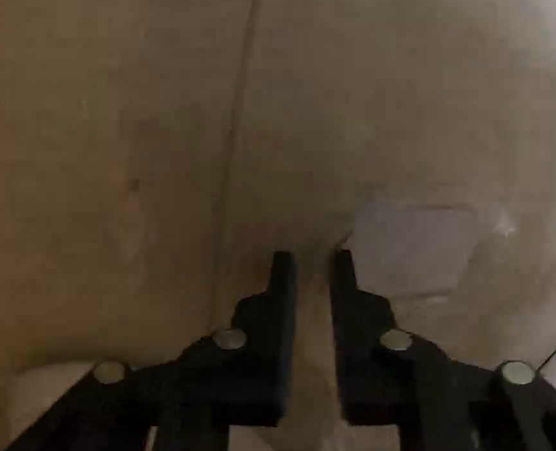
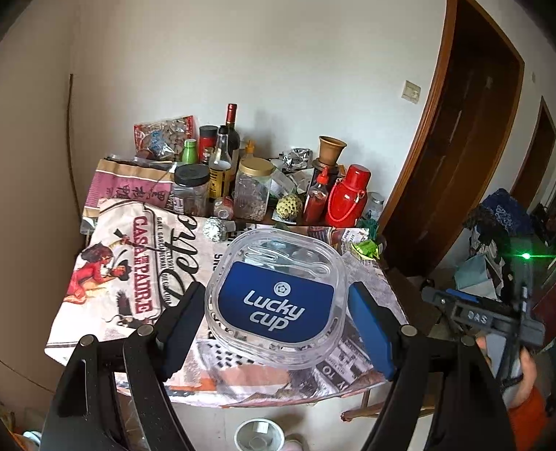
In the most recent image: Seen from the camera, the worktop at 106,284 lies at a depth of fourteen inches.
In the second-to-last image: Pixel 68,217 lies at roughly four inches from the camera.
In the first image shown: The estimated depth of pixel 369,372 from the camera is three inches.
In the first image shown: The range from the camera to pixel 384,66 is four inches.
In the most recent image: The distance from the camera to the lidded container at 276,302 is five inches.
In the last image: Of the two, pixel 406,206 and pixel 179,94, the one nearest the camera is pixel 179,94.
